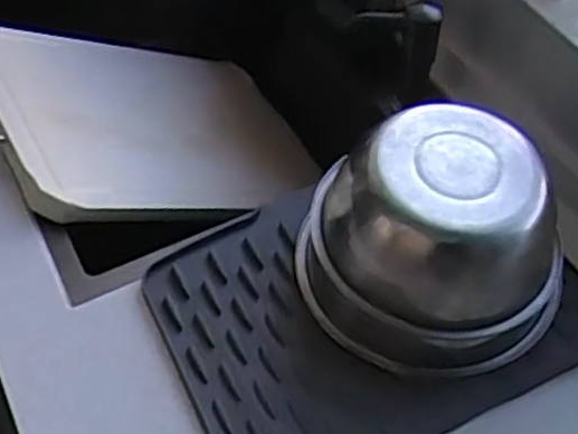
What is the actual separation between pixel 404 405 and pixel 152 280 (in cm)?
24.7

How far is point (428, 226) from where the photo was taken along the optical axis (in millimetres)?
607

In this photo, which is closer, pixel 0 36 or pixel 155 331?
pixel 155 331

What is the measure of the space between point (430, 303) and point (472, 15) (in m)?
0.401

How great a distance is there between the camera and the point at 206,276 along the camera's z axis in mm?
737

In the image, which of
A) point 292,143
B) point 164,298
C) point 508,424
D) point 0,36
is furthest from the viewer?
point 292,143

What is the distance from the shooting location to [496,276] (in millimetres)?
619

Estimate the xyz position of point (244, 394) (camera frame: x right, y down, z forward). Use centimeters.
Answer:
(-3.6, 14.4, 66.3)

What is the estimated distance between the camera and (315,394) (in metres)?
0.665

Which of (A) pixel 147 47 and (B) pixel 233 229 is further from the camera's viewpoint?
(A) pixel 147 47

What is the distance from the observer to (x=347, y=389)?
664 millimetres

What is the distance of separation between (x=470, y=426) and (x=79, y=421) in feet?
1.016

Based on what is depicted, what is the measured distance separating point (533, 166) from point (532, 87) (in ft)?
0.836

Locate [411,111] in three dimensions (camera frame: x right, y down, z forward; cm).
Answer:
(10.1, -8.7, 66.7)

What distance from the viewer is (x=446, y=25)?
0.903 metres

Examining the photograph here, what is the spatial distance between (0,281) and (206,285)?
7.38 inches

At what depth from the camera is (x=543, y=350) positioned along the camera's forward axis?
67.9 centimetres

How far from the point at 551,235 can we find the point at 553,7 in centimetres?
32.0

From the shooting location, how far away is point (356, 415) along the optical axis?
64.7cm

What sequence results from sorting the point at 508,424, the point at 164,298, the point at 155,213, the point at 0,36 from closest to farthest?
1. the point at 508,424
2. the point at 164,298
3. the point at 155,213
4. the point at 0,36

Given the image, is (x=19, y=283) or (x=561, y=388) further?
(x=19, y=283)

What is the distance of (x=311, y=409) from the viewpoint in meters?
0.656

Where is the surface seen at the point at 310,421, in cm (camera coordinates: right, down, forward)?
(1.7, 16.2, 64.9)
